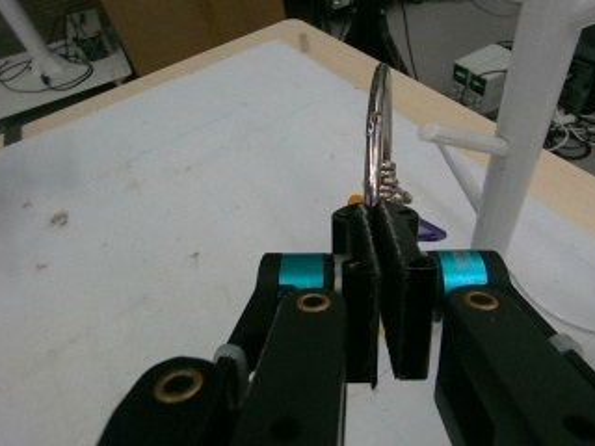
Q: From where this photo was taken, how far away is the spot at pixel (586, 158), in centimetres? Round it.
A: 123cm from the camera.
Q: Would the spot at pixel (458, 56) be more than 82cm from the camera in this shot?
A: yes
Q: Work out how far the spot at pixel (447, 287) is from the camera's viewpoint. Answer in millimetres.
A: The spot at pixel (447, 287) sits about 80mm away.
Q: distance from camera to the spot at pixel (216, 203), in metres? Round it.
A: Its depth is about 0.37m.
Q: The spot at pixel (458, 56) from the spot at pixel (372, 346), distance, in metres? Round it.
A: Around 1.87m.
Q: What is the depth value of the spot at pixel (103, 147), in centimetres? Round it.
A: I'd estimate 46cm.
